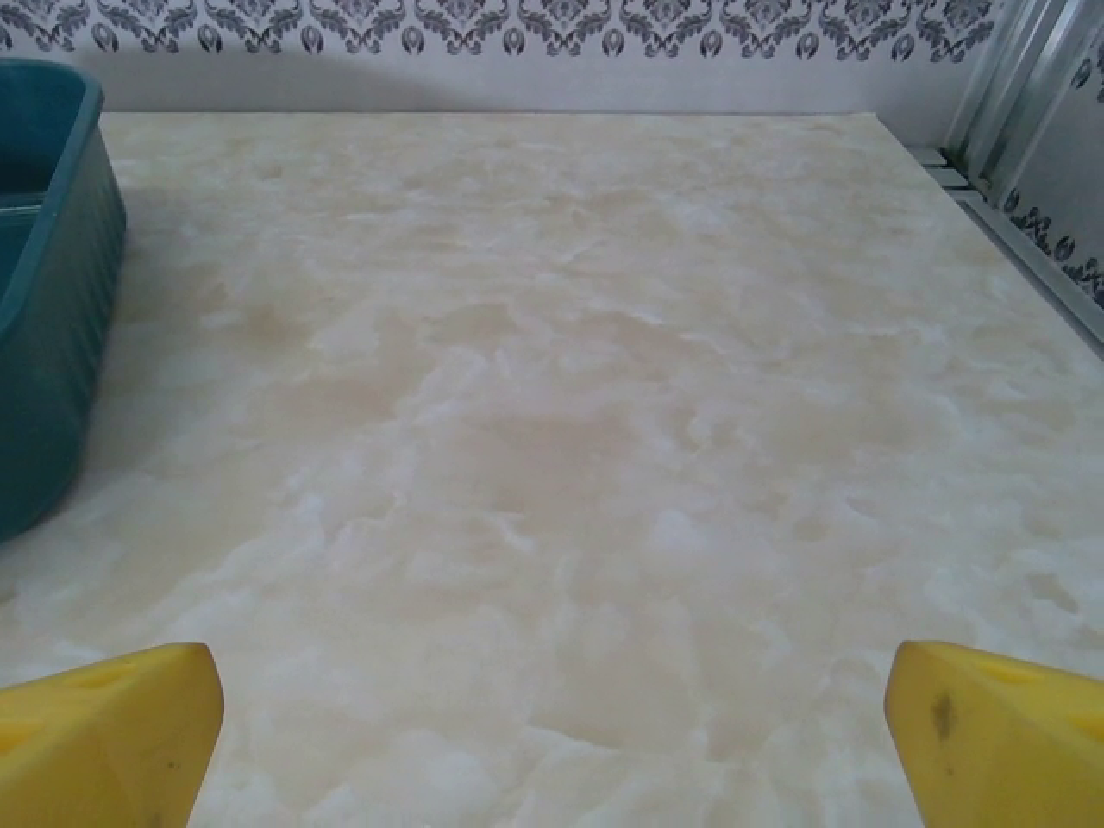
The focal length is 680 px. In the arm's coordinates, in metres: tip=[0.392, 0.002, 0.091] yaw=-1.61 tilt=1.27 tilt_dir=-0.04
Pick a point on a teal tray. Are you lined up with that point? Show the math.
Teal tray: at (62, 216)
Spot straight below the gripper: below the image
Gap right in the image ~ -0.151 m
Gap up in the image ~ 0.152 m
Image right, in the arm's axes = (cos(yaw), sin(yaw)) = (cos(-1.61), sin(-1.61)) = (-0.039, -0.999)
Image up, in the arm's axes = (-sin(yaw), cos(yaw)) = (0.999, -0.039)
Move = gap right * image right + gap up * image up = -0.151 * (-0.039, -0.999) + 0.152 * (0.999, -0.039) = (0.158, 0.145) m
Goal = tip + move = (0.392, 0.002) + (0.158, 0.145) = (0.550, 0.147) m
Length of the move = sqrt(0.158**2 + 0.145**2) = 0.214 m
Lined up (within 0.02 m)? 0.214 >= 0.02, so no
